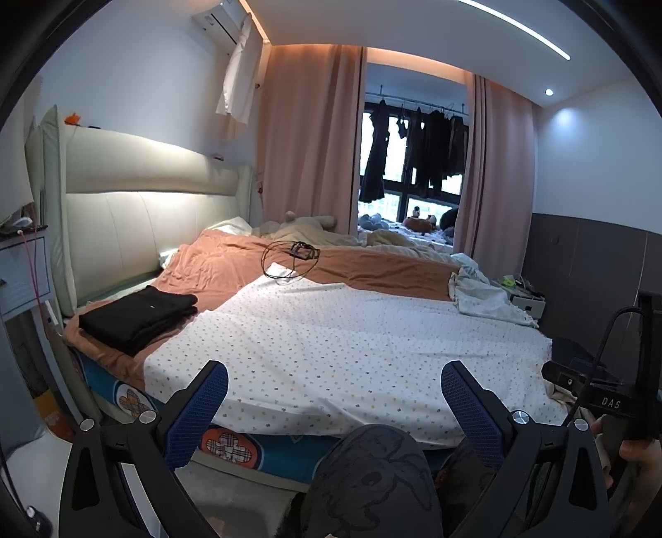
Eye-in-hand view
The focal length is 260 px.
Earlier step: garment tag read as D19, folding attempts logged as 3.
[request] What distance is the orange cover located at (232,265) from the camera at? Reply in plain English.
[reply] Its depth is about 108.1 centimeters.
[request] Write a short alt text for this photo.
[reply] A bedroom seen from behind a black gripper, with clothing and loose bedding on the bed and pink curtains beside a window.
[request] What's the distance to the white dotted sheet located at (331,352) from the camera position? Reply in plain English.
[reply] I'd estimate 62.6 centimeters.
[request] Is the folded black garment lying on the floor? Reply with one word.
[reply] No
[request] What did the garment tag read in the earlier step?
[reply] The garment tag read D19.
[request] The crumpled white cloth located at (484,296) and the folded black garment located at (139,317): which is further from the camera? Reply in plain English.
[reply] The crumpled white cloth is farther.
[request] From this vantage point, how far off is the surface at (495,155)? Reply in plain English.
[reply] The depth is 163.1 centimeters.
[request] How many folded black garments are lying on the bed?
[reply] There is one folded black garment on the bed.
